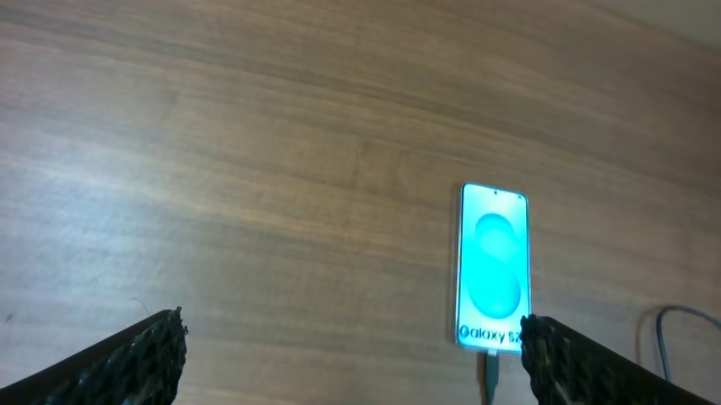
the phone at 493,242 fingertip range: 267 mm
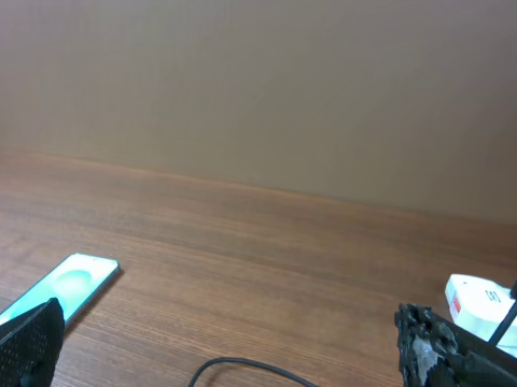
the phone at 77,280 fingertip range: 342 mm
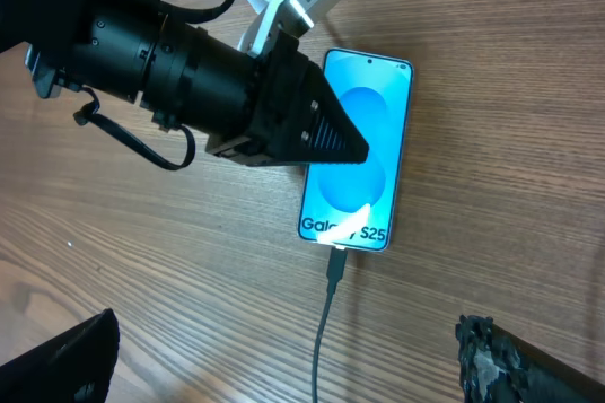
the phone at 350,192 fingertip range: 201 mm
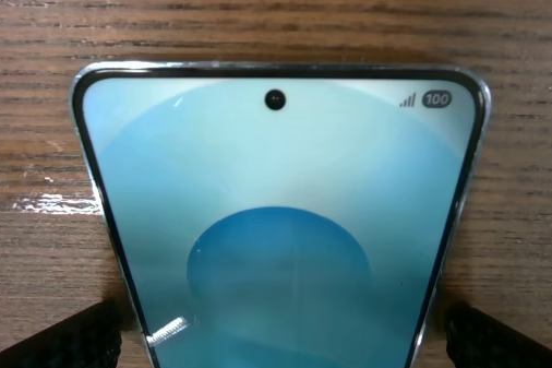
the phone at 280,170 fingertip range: 49 mm
